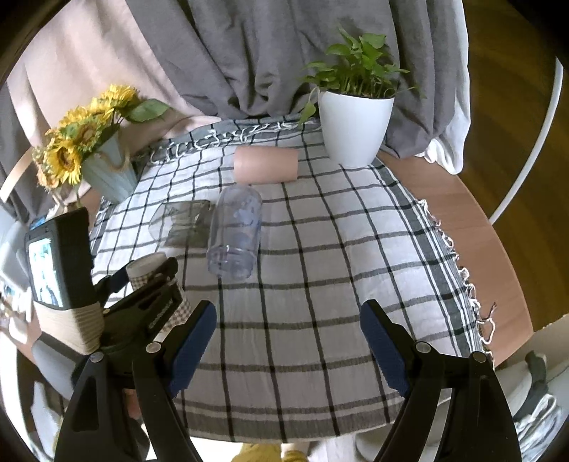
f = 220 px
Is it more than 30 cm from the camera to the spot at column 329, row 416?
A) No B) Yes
A

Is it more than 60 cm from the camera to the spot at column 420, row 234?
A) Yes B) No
B

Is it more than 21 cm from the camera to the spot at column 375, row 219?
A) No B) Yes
B

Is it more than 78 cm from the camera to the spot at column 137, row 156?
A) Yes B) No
B

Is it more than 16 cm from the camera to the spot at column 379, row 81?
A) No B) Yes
B

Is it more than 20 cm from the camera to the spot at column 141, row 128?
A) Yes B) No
A

